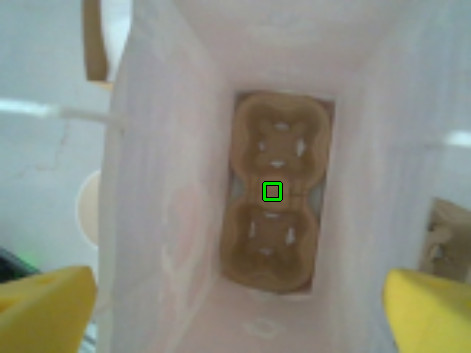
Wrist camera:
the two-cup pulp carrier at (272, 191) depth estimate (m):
0.319
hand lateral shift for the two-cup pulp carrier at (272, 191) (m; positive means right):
+0.039
